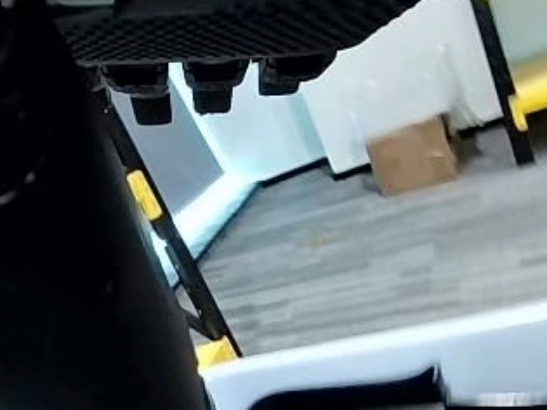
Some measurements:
**Quick one: depth of pixel (190, 376)? Reply in plain English.**
Depth: 3 inches.

**How far from pixel (138, 23) is pixel (127, 409)? Reply in plain English.**
About 2 inches, straight-line.

**Q: distance between pixel (204, 9) and pixel (190, 376)? Reply in plain English.**
Approximately 2 inches.

